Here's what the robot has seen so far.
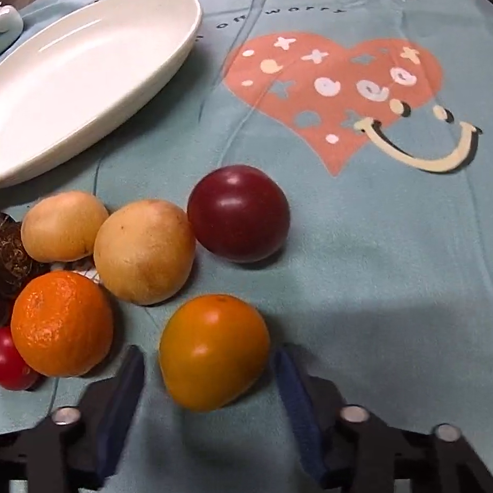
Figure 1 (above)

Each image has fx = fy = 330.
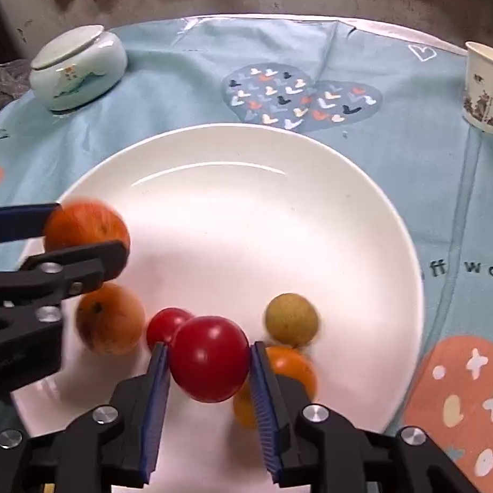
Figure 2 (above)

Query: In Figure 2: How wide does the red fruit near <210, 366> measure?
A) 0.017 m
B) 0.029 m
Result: B) 0.029 m
